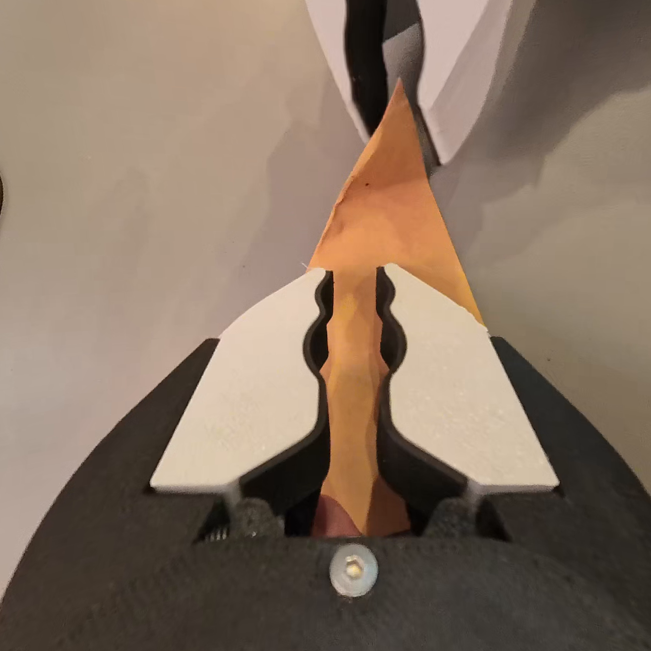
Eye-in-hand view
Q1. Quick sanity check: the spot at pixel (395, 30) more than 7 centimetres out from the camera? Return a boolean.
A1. true

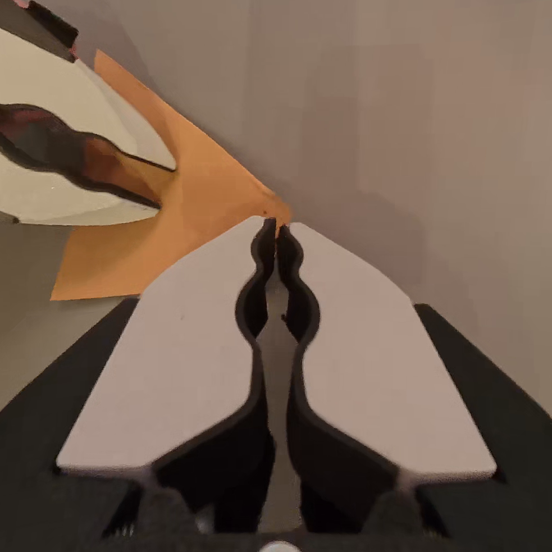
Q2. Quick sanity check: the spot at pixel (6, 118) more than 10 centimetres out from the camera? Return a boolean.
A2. true

